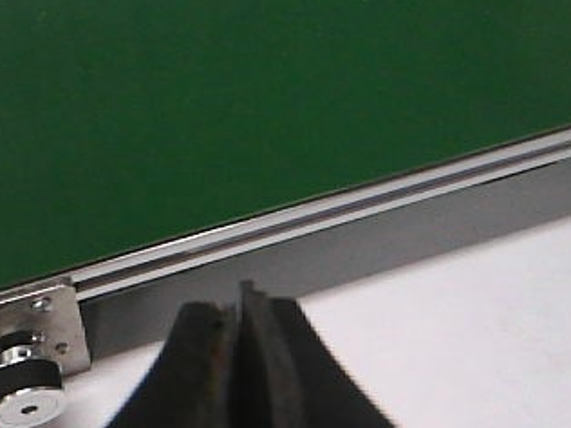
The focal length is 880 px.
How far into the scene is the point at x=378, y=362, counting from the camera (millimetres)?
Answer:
369 millimetres
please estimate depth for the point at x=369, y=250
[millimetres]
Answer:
399 millimetres
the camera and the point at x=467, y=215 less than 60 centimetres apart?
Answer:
yes
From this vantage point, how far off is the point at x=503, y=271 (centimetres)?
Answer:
39.5 centimetres
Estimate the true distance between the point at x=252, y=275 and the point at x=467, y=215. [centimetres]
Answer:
10.3 centimetres
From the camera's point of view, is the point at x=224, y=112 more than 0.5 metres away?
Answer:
no
